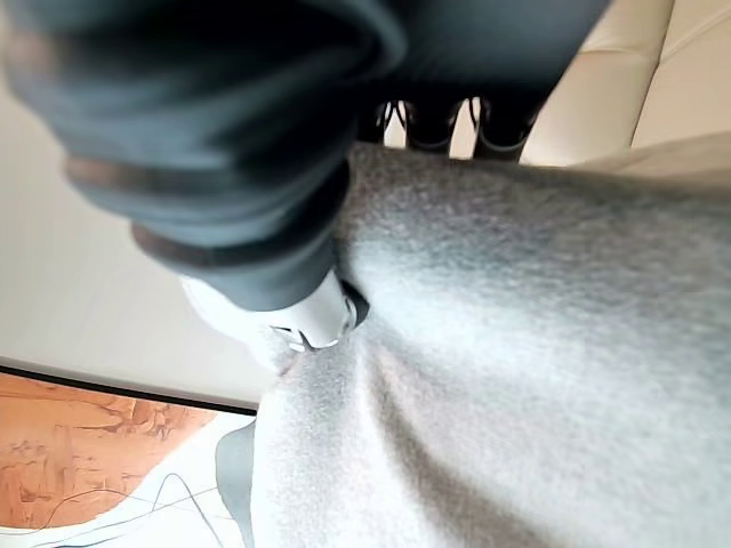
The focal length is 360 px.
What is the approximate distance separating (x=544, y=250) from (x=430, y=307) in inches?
1.20

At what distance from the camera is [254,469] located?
4.97 inches

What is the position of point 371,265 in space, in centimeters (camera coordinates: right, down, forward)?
(0.6, -0.7, 9.6)

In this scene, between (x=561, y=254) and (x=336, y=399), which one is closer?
(x=561, y=254)

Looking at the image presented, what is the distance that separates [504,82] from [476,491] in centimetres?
11.2

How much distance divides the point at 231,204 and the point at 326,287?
0.128 ft

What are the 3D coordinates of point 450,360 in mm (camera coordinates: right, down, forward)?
(29, 20, 104)

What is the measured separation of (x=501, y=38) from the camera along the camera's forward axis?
62mm

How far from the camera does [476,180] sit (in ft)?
0.28

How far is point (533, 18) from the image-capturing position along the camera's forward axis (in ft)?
0.19

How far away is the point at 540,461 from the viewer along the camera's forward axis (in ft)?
0.33

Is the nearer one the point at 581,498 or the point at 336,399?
the point at 581,498

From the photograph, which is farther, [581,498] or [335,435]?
[335,435]

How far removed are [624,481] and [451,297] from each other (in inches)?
2.40

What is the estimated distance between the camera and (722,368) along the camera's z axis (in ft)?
0.25

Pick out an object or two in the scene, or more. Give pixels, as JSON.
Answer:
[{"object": "grey cushion", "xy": [537, 365]}]

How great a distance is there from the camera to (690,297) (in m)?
0.08

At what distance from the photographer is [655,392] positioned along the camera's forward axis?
3.21 inches
